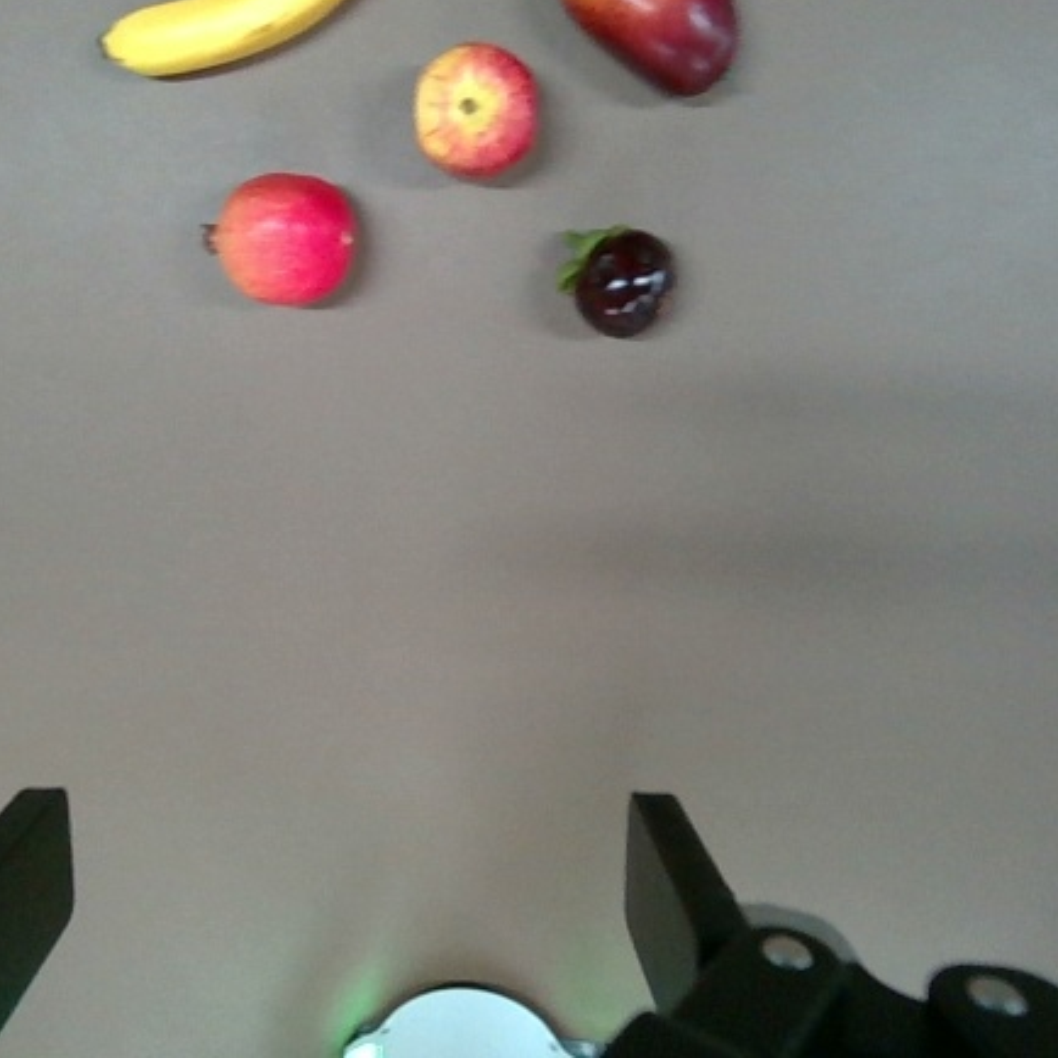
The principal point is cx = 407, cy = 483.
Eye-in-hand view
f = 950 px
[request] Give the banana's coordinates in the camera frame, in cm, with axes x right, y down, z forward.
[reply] (-11.0, -25.7, 53.0)
